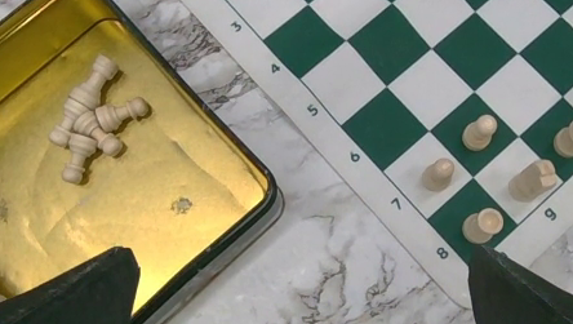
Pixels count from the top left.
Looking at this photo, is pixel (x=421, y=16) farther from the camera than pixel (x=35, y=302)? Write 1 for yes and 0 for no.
1
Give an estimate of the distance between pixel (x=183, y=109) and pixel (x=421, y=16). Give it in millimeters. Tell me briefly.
Roughly 155 mm in a straight line.
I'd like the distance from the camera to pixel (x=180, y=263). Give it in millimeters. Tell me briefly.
Depth: 318 mm.
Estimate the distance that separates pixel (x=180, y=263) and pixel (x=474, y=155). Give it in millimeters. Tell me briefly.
Around 179 mm, point to point.
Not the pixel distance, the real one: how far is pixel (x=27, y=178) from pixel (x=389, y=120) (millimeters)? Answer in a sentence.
It comes to 216 mm.
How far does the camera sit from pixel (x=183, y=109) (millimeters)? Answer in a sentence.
I'd estimate 341 mm.
